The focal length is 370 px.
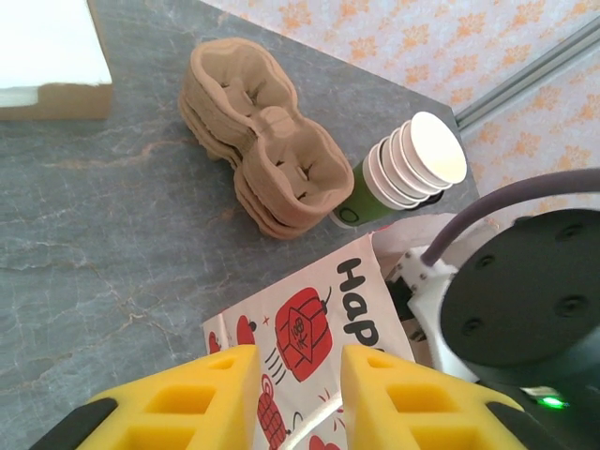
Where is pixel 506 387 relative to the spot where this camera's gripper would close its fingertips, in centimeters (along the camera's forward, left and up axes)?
(0.5, -5.6, -0.9)

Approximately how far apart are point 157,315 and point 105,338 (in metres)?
0.048

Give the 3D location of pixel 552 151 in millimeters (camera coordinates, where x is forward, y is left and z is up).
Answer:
(708, -499, 144)

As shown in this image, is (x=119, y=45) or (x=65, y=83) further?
(x=119, y=45)

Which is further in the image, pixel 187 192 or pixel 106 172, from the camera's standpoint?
pixel 187 192

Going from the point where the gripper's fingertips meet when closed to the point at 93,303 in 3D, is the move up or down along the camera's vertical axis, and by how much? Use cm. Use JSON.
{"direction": "down", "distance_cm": 3.5}

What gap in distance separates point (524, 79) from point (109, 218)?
81.0 cm

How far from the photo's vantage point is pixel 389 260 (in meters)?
0.213

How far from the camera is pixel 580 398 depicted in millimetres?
86

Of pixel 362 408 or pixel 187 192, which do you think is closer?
pixel 362 408

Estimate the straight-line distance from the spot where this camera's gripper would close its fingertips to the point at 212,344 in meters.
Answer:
0.276

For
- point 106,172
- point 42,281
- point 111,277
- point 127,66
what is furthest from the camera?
point 127,66

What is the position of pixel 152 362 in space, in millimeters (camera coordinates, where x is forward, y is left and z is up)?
(336, 131, -125)

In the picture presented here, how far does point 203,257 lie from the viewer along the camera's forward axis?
1.309 feet

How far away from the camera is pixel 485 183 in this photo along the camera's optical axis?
82.2cm

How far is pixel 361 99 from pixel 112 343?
552 mm

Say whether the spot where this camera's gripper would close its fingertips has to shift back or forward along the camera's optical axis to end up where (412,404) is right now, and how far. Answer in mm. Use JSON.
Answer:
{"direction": "back", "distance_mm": 22}

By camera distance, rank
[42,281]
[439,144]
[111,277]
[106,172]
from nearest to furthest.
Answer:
[42,281], [111,277], [106,172], [439,144]

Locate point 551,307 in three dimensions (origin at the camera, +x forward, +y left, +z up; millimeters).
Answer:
(92, -65, -21)

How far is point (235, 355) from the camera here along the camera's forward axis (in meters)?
0.083

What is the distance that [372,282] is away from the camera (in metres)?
0.196

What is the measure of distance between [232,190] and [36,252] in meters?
0.209

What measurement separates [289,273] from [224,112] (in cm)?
20.1

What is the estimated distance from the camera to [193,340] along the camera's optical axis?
0.361 metres

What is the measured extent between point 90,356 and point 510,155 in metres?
0.829

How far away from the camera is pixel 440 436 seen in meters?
0.058

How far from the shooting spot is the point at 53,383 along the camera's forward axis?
293mm
